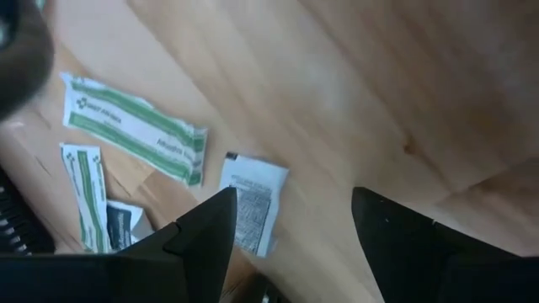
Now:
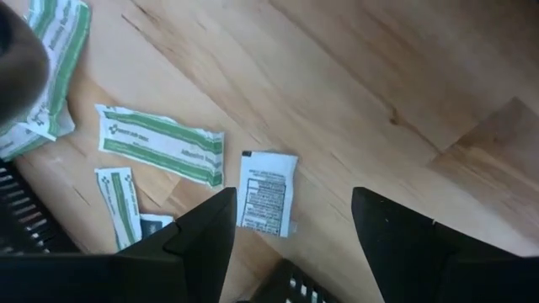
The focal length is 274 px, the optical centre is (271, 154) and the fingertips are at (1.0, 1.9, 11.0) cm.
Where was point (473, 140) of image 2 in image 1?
[496, 186]
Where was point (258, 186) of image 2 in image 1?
[240, 195]
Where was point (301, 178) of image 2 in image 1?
[289, 193]
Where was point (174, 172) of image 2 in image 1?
[147, 162]
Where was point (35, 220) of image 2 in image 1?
out of view
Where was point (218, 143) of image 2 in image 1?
[199, 140]
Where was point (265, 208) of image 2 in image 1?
[245, 221]
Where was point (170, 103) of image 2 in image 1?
[150, 85]
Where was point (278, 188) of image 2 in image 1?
[262, 200]
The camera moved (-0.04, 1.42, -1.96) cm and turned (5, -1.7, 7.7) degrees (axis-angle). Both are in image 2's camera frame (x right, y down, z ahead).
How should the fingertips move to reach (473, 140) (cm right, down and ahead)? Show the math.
In image 1: (496, 186)
Lens distortion: small
Without the rotation = (496, 186) rotated by (-5, 1.7, -7.7) degrees = (516, 179)
Disparity in x = 516 - 473 = 43 px
Pixels from centre = 516 - 271 = 245 px
Depth = (focal length * move right - pixels from centre * move ahead) / disparity = (274 * (-0.04) - 245 * (-1.96)) / 43 = (-10.96 - (-480.2)) / 43 = 469.24 / 43 = 10.9 cm
Right of the camera ~ 8.2 cm
Down from the camera ~ -0.6 cm
Offset = (right, down, depth) - fingertips = (8.2, -0.6, 10.9) - (1.0, 1.9, 11.0) = (7.2, -2.5, -0.1) cm
If I closed now, would that point be between the fingertips? no
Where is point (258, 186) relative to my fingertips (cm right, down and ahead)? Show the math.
In image 1: (240, 195)
Lens distortion: small
Without the rotation = (240, 195) rotated by (-5, 1.7, -7.7) degrees = (255, 223)
Disparity in y = 223 - 186 = 37 px
Pixels from centre = 223 - 154 = 69 px
Depth = (focal length * move down - pixels from centre * move ahead) / disparity = (274 * 1.42 - 69 * (-1.96)) / 37 = (389.08 - (-135.24)) / 37 = 524.32 / 37 = 14.2 cm
Right of the camera = (x - centre x) * depth / focal length = (258 - 271) * 14.2 / 274 = -0.7 cm
Down from the camera = (y - centre y) * depth / focal length = (186 - 154) * 14.2 / 274 = 1.7 cm
Offset = (right, down, depth) - fingertips = (-0.7, 1.7, 14.2) - (1.0, 1.9, 11.0) = (-1.7, -0.2, 3.2) cm
If I closed now, would that point be between the fingertips? no
